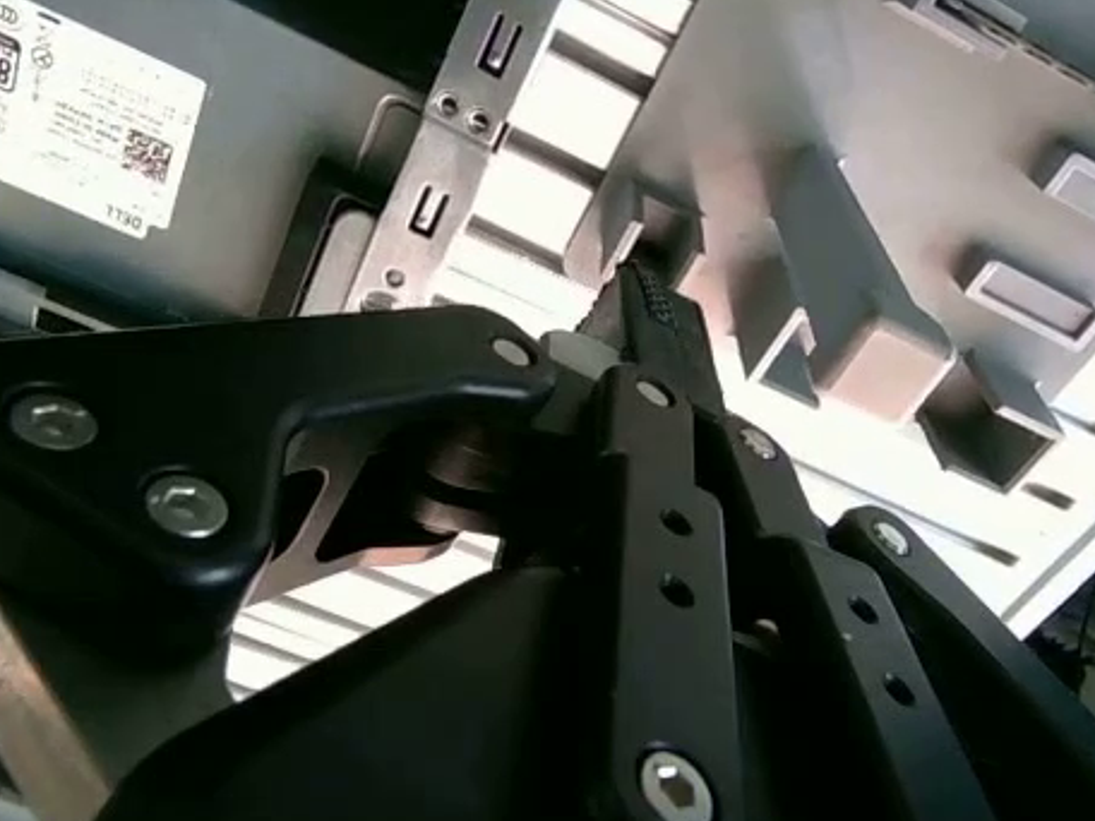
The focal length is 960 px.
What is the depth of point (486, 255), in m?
0.390
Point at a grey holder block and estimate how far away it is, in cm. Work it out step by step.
Pixel: (980, 447)
Edges: (946, 468), (1028, 380)
Size in the image = √((1028 − 946)² + (468 − 380)²) = 120 px
Physical size ≈ 5.1 cm
Depth = focal length × physical size / size in the image = 960 × 5.1 / 120 = 40.8 cm
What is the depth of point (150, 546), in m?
0.071
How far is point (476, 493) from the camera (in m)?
0.115
